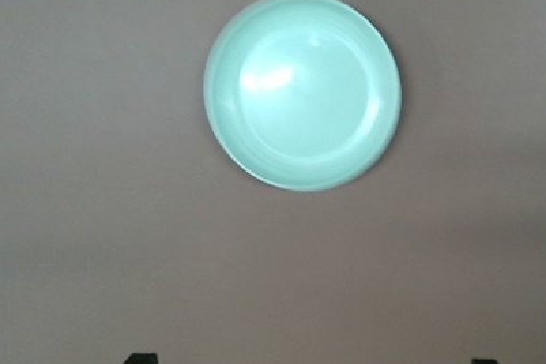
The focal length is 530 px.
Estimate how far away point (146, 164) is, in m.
0.588
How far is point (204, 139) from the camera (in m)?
0.581
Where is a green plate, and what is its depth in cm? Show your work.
Pixel: (301, 90)
Endpoints: (231, 20), (374, 163)
Size in the image = √((374 − 231)² + (163 − 20)²) = 202 px
True size ≈ 20.6 cm
Distance = focal length × true size ÷ size in the image = 530 × 20.6 ÷ 202 = 54.0 cm
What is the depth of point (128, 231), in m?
0.600
